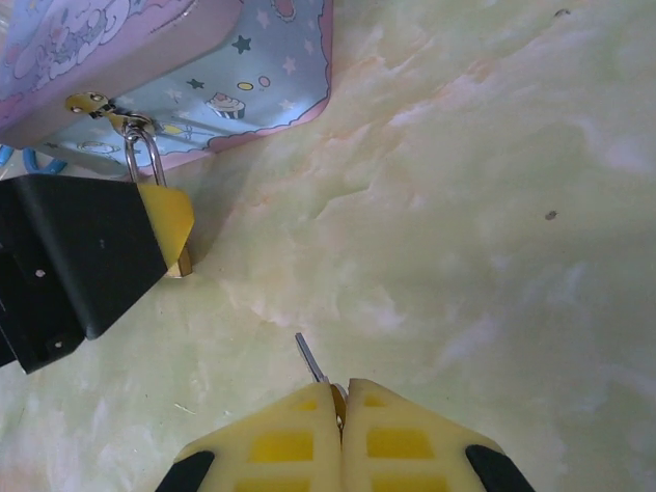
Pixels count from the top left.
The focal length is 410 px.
From where the picture was taken, the spot at (542, 248) is about twelve centimetres away.
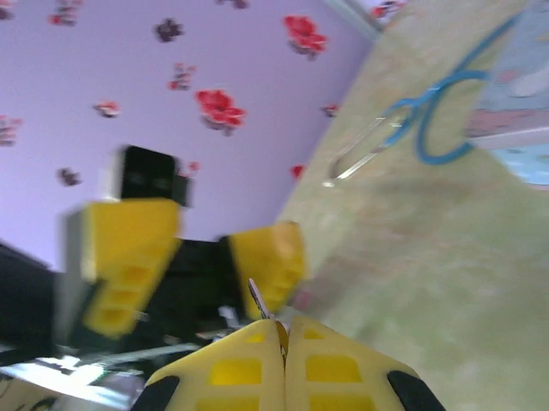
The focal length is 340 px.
From where the picture was taken, the spot at (392, 126) is about forty-nine centimetres away.
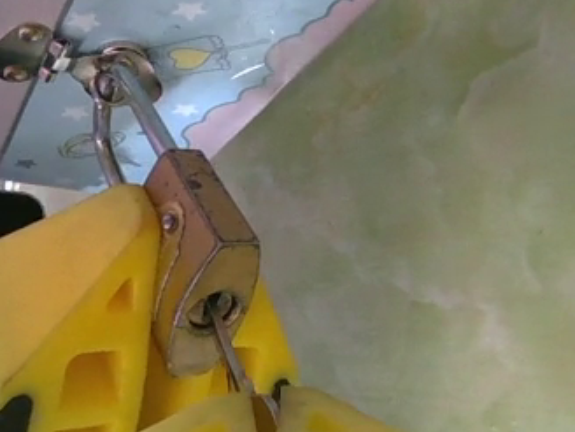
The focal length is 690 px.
From where the picture was taken, the spot at (319, 111) is about twenty-one centimetres away.
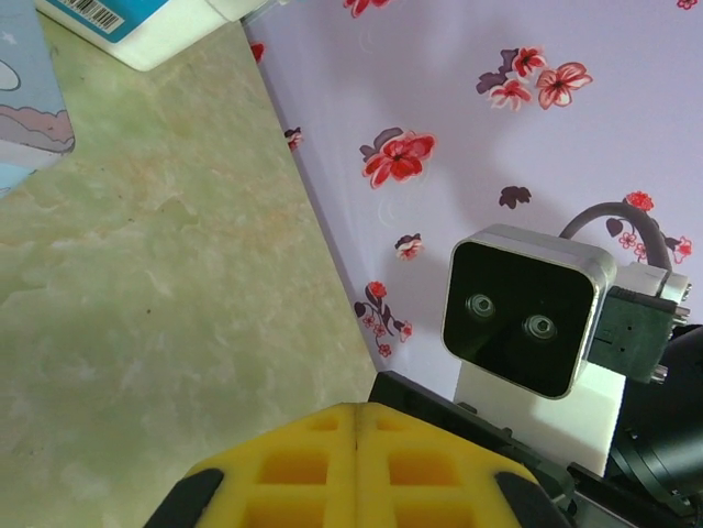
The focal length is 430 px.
From where the picture was taken, the spot at (185, 190) is about thirty-nine centimetres away.
